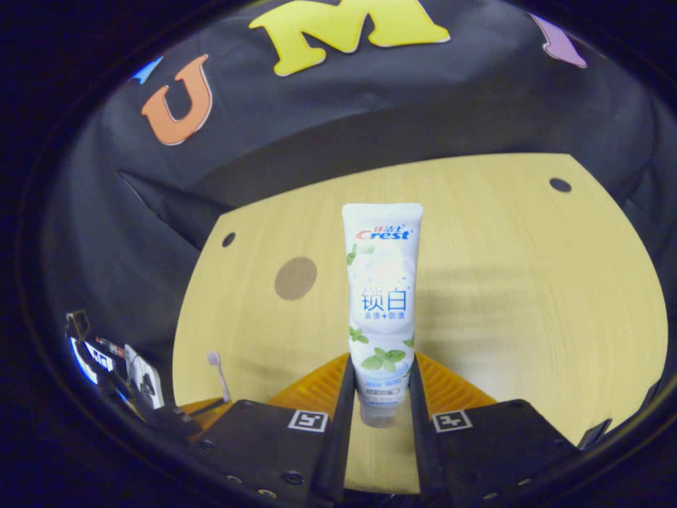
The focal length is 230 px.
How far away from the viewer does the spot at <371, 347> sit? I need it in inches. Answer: It's about 4.4 in away.
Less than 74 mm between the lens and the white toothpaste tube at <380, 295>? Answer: no
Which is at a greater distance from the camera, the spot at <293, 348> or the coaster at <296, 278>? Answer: The coaster at <296, 278>, it's more distant.
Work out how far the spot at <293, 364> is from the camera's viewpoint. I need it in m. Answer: 0.323 m.
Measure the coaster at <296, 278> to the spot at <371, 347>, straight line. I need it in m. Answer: About 0.342 m.
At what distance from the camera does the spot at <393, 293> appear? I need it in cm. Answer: About 11.0 cm from the camera.
